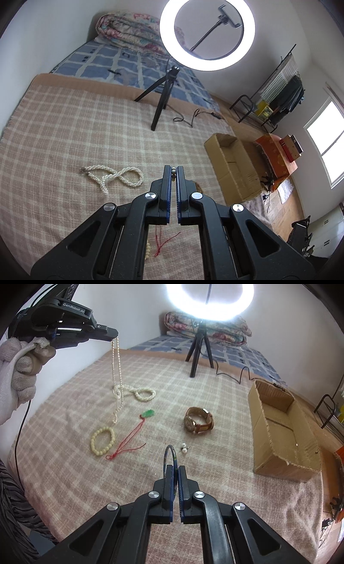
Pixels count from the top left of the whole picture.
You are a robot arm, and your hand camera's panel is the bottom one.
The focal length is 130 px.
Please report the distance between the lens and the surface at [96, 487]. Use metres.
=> 0.178 metres
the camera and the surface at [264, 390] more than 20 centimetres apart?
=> yes
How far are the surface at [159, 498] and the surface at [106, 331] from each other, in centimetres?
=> 21.9 centimetres
